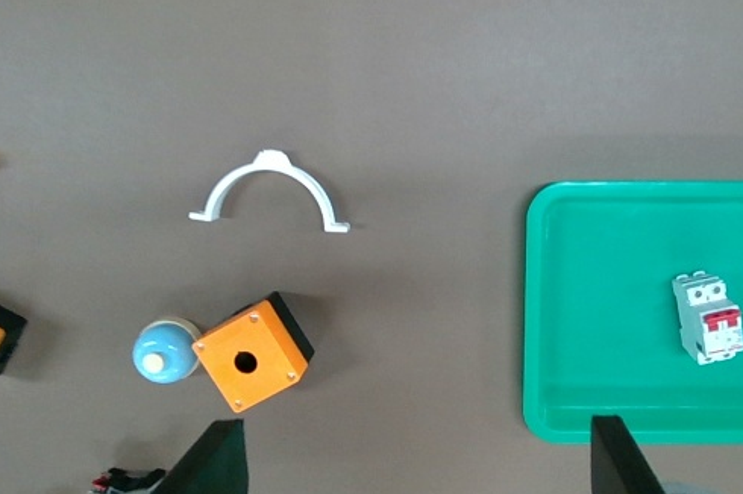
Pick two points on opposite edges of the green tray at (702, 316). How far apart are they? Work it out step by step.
Real span: about 26.4 cm
Edge pixels: (702, 182), (702, 441)
Span in pixels = 441 - 182 = 259 px
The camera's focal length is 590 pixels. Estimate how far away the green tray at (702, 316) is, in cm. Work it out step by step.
Depth = focal length * real span / span in pixels = 590 * 26.4 / 259 = 60.1 cm
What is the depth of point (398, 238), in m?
0.579
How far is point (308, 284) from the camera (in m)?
0.588
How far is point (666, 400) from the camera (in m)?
0.606
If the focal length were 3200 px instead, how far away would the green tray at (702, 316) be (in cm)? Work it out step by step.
Depth = focal length * real span / span in pixels = 3200 * 26.4 / 259 = 326.2 cm
